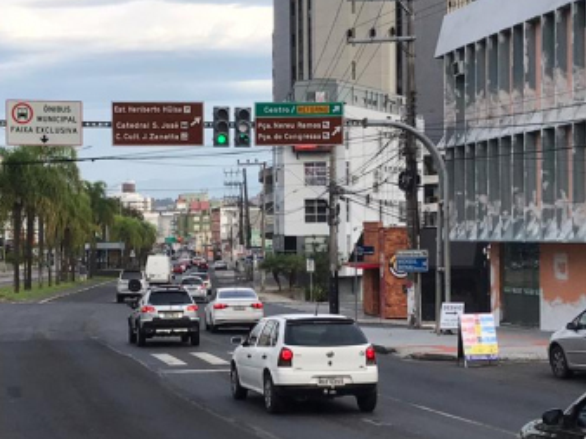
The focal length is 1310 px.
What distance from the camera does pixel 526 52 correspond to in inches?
1752

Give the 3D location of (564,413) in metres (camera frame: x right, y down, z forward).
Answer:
(2.35, 1.68, 11.33)

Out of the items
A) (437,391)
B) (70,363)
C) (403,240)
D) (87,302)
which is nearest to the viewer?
(437,391)

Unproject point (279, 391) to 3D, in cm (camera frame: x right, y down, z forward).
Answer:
(-21, 279, 2114)

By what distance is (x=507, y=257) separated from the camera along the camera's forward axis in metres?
48.4

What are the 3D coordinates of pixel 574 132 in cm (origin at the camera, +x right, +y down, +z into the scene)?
(873, -267, 4105)

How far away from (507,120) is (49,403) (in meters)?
26.3

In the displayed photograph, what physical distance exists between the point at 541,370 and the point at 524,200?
49.1ft

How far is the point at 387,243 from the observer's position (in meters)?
56.9

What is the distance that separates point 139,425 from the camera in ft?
64.9

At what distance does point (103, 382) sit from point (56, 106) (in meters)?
13.7

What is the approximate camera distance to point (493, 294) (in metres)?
49.4

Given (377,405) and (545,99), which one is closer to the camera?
(377,405)

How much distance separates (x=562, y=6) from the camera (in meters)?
41.8

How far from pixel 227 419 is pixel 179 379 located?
786cm

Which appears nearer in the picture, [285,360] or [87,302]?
[285,360]

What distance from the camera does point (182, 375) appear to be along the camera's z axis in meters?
29.3

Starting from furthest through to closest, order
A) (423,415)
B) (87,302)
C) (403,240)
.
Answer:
(87,302), (403,240), (423,415)

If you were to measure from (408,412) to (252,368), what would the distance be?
2903mm

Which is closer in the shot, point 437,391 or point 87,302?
point 437,391

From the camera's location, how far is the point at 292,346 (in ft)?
69.5

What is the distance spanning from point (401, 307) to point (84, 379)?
29358 millimetres

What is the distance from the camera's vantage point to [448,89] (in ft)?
173
